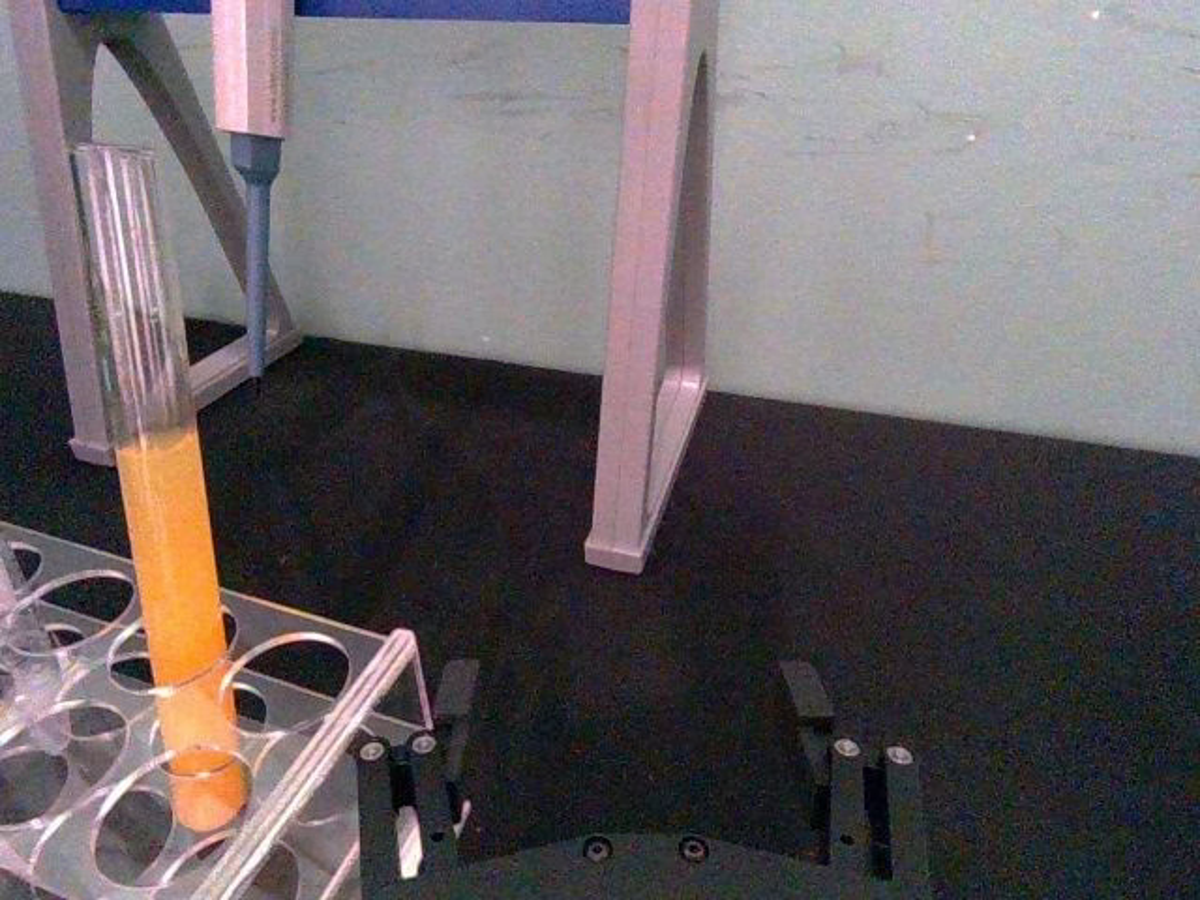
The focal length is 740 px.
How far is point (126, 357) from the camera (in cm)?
16.7
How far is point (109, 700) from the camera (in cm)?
18.2
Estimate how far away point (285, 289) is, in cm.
50.9
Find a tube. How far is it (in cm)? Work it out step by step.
Pixel: (165, 544)
Endpoints: (115, 147), (209, 829)
Size in the image = sqrt((209 - 115)^2 + (829 - 147)^2) = 688 px
Real size: about 17.5 cm
Distance = focal length * real size / size in the image = 740 * 17.5 / 688 = 18.8 cm
